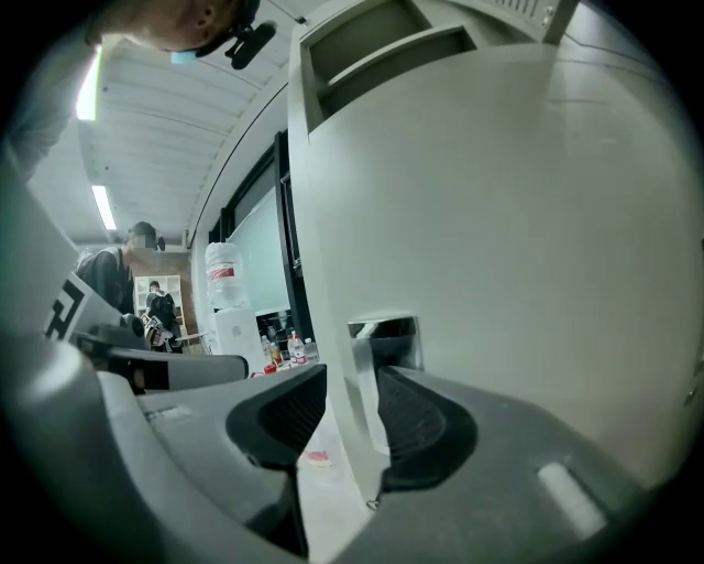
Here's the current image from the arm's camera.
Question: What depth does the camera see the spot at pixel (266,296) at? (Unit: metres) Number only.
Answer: 1.65

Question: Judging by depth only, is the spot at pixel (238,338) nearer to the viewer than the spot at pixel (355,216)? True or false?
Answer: false

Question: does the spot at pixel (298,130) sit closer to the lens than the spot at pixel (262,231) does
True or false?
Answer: true

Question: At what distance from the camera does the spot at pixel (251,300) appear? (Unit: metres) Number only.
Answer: 1.86

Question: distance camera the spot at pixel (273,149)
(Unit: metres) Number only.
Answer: 1.49

